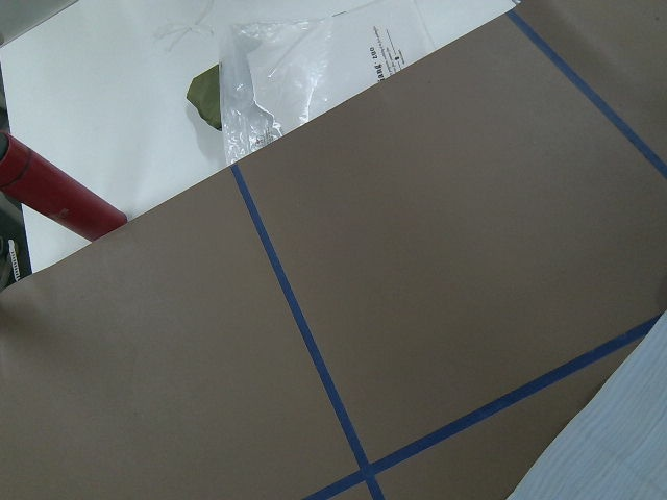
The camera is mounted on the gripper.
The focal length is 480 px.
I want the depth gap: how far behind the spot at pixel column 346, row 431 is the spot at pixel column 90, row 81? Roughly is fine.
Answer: Around 45 centimeters, I think.
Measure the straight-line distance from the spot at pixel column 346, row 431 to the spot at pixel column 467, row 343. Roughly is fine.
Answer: Somewhere around 15 centimeters.
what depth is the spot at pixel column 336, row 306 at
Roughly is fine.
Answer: The depth is 52 centimeters.
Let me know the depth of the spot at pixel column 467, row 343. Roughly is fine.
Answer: It's about 48 centimeters away.
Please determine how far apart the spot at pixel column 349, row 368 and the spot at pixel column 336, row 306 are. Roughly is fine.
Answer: Roughly 7 centimeters in a straight line.
